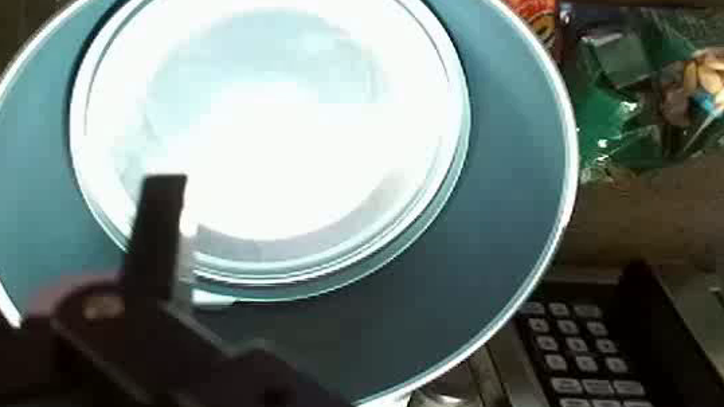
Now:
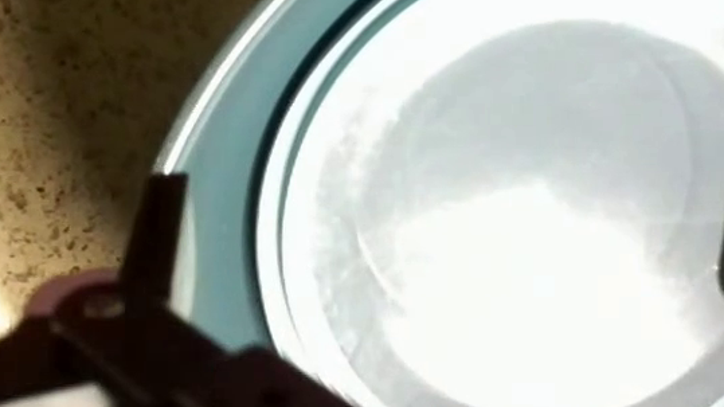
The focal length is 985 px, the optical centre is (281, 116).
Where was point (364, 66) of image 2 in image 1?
[159, 7]
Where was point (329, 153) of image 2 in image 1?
[129, 53]
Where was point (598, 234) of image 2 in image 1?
[292, 132]
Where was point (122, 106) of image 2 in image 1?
out of view
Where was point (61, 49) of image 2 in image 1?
out of view
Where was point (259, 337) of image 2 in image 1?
[65, 154]
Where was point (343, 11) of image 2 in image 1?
out of view
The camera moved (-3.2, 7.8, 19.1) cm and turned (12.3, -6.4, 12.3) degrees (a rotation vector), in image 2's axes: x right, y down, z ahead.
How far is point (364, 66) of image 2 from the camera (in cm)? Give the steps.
In image 1: (159, 7)
Lens distortion: small
With the camera's turn undone = (159, 7) rotated by (-12.3, 6.4, -12.3) degrees = (272, 234)
Shift in y = 234 − 66 = 168 px
Pixels from centre = 234 − 116 = 118 px
Depth = (focal length × move down − pixels from centre × move ahead) ÷ shift = (985 × 7.8 − 118 × 19.1) ÷ 168 = (7683 − 2253.8) ÷ 168 = 5429.2 ÷ 168 = 32.3 cm
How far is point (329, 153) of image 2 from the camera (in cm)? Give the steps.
In image 1: (129, 53)
Lens distortion: small
With the camera's turn undone = (129, 53) rotated by (-12.3, 6.4, -12.3) degrees = (251, 286)
Shift in y = 286 − 153 = 133 px
Pixels from centre = 286 − 116 = 170 px
Depth = (focal length × move down − pixels from centre × move ahead) ÷ shift = (985 × 7.8 − 170 × 19.1) ÷ 133 = (7683 − 3247) ÷ 133 = 4436 ÷ 133 = 33.4 cm
